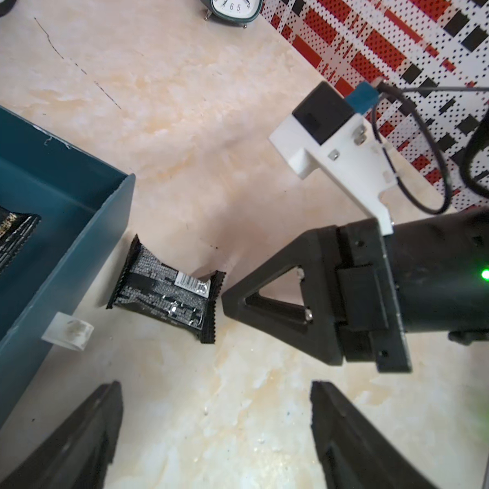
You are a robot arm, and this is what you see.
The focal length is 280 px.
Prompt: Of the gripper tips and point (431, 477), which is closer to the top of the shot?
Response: the gripper tips

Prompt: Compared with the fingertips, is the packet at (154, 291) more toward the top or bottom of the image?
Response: top

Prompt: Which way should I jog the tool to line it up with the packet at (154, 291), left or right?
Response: left

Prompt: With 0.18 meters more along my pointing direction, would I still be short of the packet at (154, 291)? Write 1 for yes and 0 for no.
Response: 0

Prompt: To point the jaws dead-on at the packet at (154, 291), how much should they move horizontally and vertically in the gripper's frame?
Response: 0.042 meters left; 0.029 meters down

